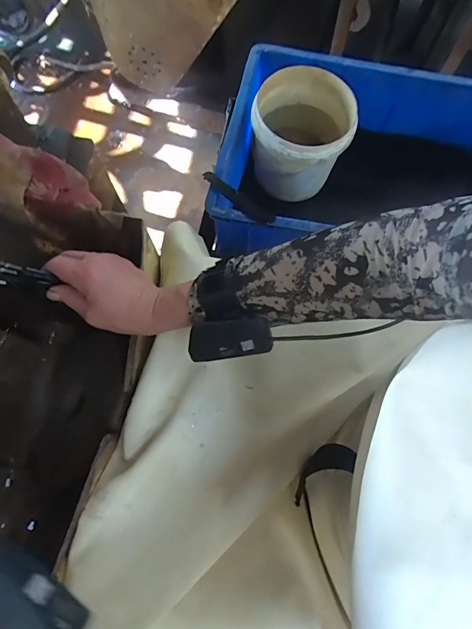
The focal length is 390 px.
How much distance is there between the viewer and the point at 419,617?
0.603 feet

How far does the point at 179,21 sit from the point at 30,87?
837 millimetres

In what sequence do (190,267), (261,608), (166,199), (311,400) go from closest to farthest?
(261,608), (311,400), (190,267), (166,199)

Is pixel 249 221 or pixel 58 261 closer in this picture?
pixel 58 261

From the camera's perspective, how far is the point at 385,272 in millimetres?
287

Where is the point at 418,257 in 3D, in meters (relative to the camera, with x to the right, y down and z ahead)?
(0.122, -0.038, 0.260)

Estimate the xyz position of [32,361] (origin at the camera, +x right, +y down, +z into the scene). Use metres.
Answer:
(-0.277, 0.063, 0.531)

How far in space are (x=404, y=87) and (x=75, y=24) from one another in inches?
60.36

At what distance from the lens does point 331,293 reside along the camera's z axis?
31.4cm

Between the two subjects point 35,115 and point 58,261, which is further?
point 35,115

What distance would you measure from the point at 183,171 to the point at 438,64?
161.3 cm

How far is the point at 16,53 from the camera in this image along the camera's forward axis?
165.5 cm

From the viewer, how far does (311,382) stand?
0.422m

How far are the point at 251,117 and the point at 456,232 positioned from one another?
0.466 metres

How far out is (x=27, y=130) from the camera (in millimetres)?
646

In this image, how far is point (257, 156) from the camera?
653 millimetres

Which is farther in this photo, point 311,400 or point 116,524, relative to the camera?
point 311,400

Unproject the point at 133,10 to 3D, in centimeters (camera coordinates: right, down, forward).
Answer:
(-29.4, -87.5, 112.6)

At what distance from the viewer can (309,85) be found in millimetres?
632

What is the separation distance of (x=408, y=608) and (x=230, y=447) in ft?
0.765

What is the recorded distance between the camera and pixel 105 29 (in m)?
1.228

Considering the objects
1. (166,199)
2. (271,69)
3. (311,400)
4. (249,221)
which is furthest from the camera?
(166,199)

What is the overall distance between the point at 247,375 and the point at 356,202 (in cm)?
61.7
